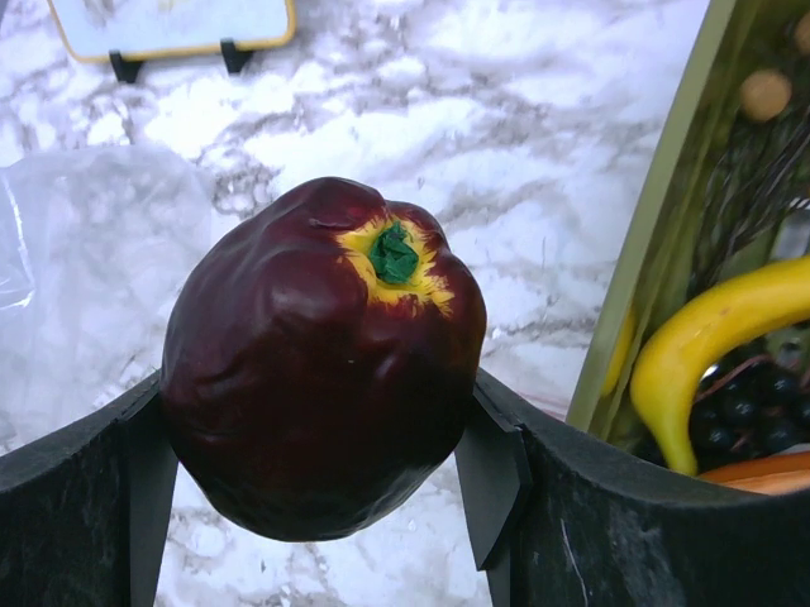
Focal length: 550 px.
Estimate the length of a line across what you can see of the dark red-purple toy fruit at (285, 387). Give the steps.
Real size ≈ 7.0 cm
Edge pixels: (179, 460), (465, 266)
Apparent size = √((465 − 179)² + (460 − 266)²) = 346 px
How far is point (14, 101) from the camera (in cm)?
68.6
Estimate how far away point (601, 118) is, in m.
0.380
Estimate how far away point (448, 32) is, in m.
0.442
